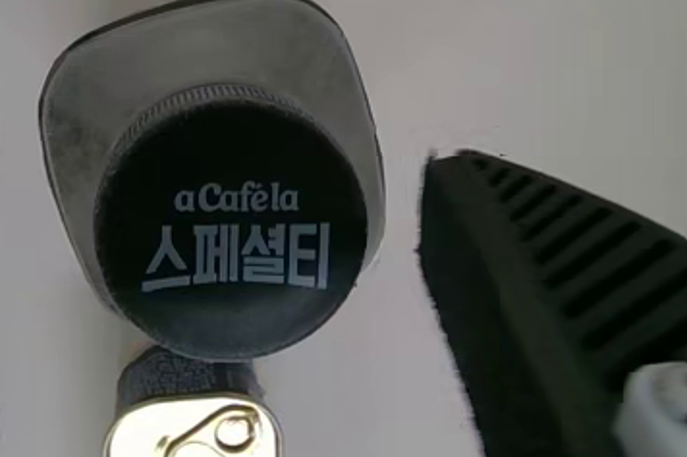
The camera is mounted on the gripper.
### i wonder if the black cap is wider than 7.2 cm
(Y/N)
N

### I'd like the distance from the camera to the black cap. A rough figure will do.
~11 cm

